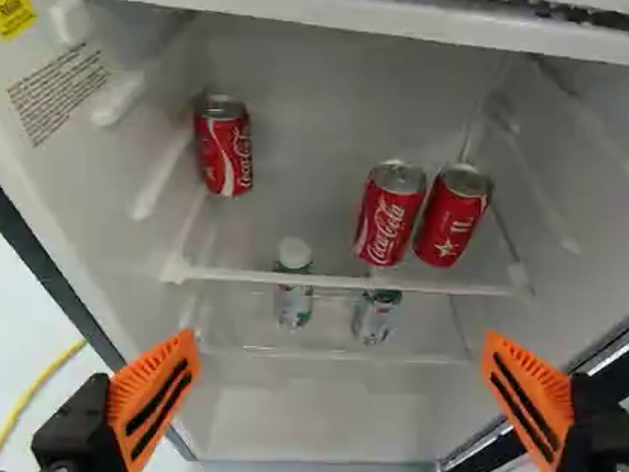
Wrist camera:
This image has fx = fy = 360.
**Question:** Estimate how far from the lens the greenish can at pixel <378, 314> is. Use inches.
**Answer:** About 18.6 in.

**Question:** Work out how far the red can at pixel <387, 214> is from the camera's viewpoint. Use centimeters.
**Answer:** About 34.6 cm.

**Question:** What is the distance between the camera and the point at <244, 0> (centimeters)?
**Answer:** About 21.9 cm.

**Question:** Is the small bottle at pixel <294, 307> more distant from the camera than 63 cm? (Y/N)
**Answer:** N.

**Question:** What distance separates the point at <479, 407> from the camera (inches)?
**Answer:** About 18.8 in.

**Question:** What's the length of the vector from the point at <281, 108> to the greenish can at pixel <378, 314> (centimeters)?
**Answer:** About 31.9 cm.

